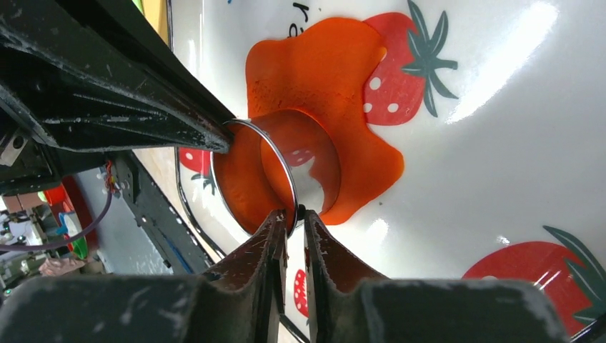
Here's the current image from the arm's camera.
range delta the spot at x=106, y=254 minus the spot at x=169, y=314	70.8 cm.
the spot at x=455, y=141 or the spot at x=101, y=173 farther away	The spot at x=101, y=173.
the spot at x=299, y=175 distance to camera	14.4 cm.
